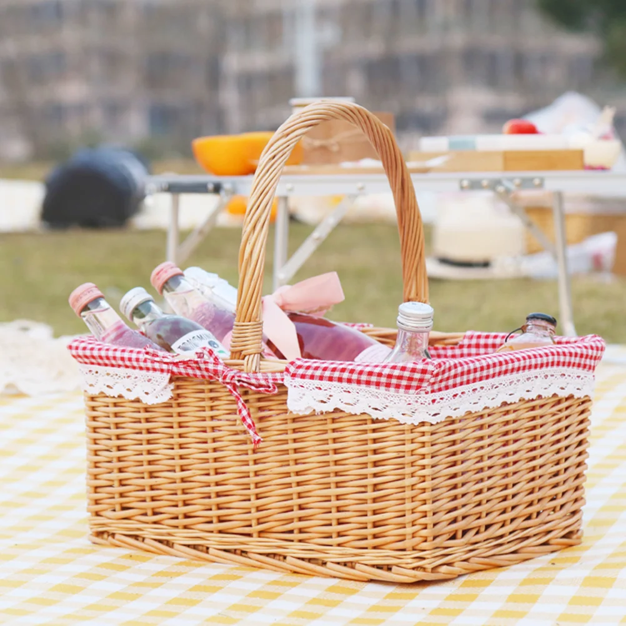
Let me know the depth of the red gingham fabric liner @ column 379, row 376. Measure in centimeters.
About 112.8 cm

Let me know the depth of the wicker picnic basket @ column 337, row 451. Measure in centimeters.
About 116.2 cm

How long is the red gingham fabric liner @ column 379, row 376 from one end to the other in centimeters?
About 40.6 cm

Not the length, the width: how wide is the wicker picnic basket @ column 337, row 451 in centimeters?
About 39.2 cm

Estimate, in the real 3D scene, the distance from the wicker picnic basket @ column 337, row 451 to the red gingham fabric liner @ column 379, row 376. Measure in centimeters.
About 7.5 cm

